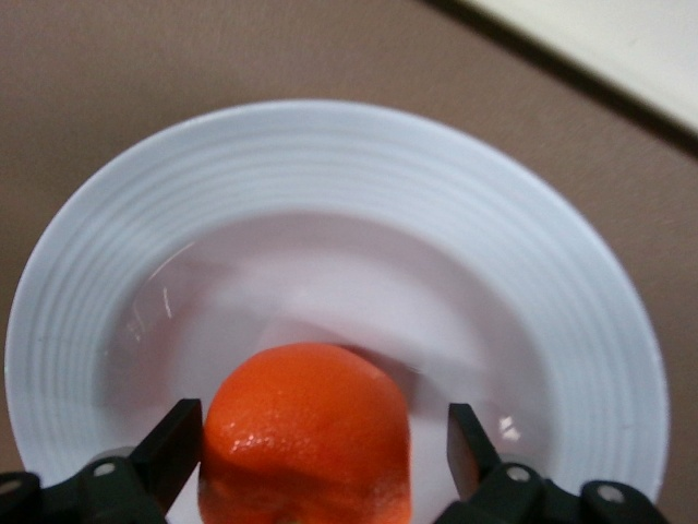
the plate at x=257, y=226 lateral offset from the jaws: Left: 0.9 inches
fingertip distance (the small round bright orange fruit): 2.0 inches
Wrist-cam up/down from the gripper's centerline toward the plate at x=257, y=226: Up
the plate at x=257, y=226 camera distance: 5.7 inches
